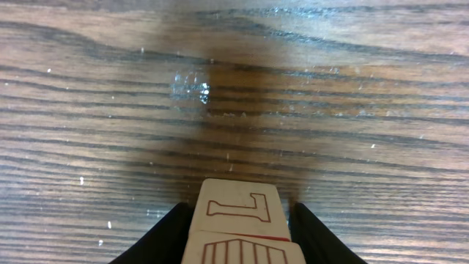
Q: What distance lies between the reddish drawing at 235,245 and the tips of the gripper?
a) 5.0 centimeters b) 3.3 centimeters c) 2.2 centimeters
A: b
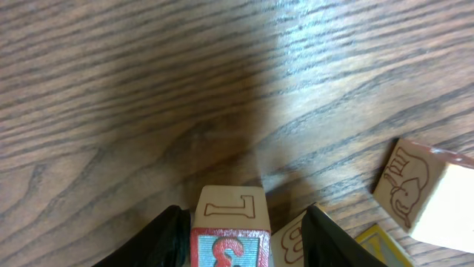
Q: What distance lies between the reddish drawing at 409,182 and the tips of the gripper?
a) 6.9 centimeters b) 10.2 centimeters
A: a
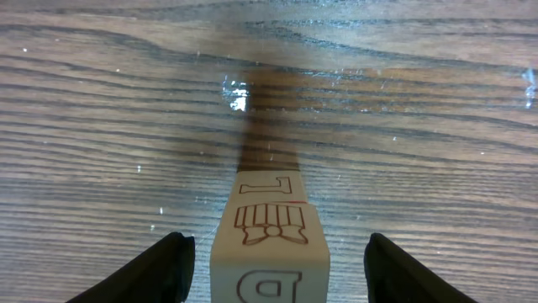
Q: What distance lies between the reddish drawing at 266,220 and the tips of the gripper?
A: 1.7 centimeters
